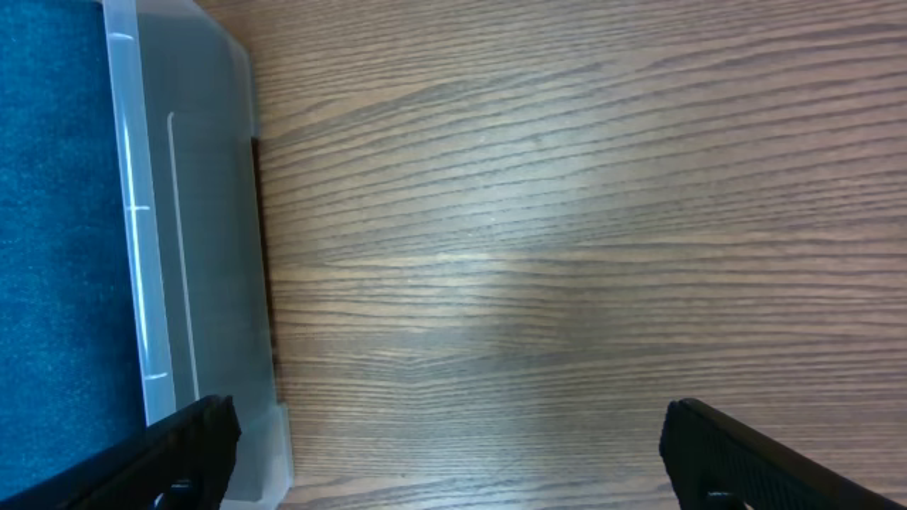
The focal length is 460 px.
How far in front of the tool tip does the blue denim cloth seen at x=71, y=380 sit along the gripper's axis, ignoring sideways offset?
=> 4 in ahead.
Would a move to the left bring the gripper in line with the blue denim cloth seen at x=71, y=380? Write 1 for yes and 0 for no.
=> 1
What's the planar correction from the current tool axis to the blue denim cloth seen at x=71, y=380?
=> Move 8 in left and 3 in down.
